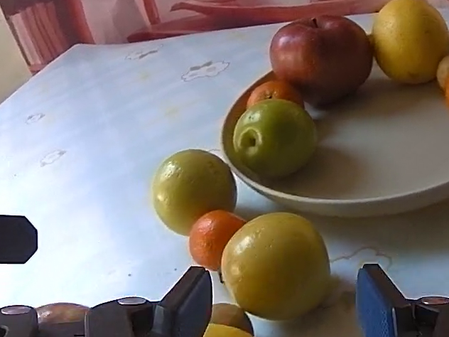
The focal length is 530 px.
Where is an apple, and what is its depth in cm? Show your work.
Location: (322, 54)
Opposite edges: (280, 78), (366, 35)
Size in pixels = √((366 − 280)² + (78 − 35)²) = 96 px
Physical size ≈ 6.7 cm
Distance from the camera = focal length × physical size ÷ size in pixels = 530 × 6.7 ÷ 96 = 37.0 cm
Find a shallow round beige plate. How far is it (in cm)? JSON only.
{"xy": [393, 151], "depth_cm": 31.5}
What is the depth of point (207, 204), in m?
0.281
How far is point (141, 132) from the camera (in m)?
0.421
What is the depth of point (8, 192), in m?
0.392
